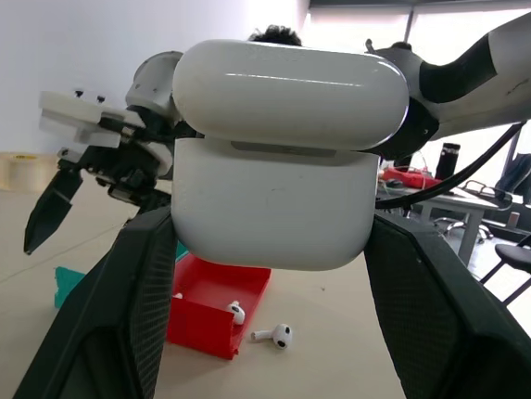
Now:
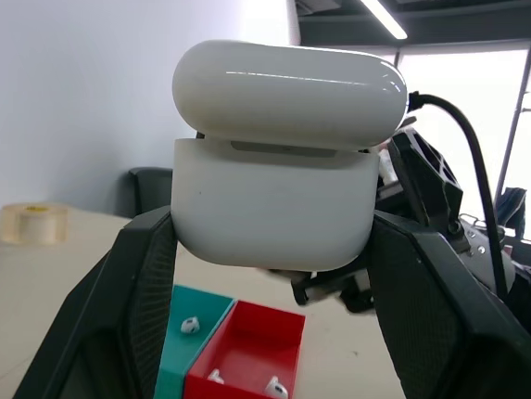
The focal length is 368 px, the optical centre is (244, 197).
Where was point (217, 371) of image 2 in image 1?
[181, 292]
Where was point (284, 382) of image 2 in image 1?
[246, 305]
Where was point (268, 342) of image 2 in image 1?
[238, 276]
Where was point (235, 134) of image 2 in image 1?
on the gripper
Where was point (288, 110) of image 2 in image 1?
moved
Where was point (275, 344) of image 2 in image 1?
[245, 277]
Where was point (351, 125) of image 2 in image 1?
on the gripper
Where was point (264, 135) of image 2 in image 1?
on the gripper
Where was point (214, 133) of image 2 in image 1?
on the gripper
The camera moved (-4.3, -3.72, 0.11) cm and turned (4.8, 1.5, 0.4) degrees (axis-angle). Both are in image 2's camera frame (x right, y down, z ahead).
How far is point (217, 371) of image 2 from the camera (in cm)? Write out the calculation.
In image 1: (181, 292)
Lens distortion: small
With the camera's turn undone = (181, 292) rotated by (-4.8, -1.5, -0.4) degrees = (170, 327)
Disparity in x = 170 - 217 = -47 px
Pixels from centre = 170 - 244 = -74 px
Depth = (focal length * move right - pixels from centre * move ahead) / disparity = (368 * (-4.3) - (-74) * 0.11) / (-47) = (-1582.4 - (-8.14)) / (-47) = -1574.26 / (-47) = 33.5 cm
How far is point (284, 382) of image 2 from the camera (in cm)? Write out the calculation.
In image 1: (246, 305)
Lens distortion: small
With the camera's turn undone = (246, 305) rotated by (-4.8, -1.5, -0.4) degrees = (237, 339)
Disparity in x = 237 - 284 = -47 px
Pixels from centre = 237 - 244 = -7 px
Depth = (focal length * move right - pixels from centre * move ahead) / disparity = (368 * (-4.3) - (-7) * 0.11) / (-47) = (-1582.4 - (-0.77)) / (-47) = -1581.63 / (-47) = 33.7 cm
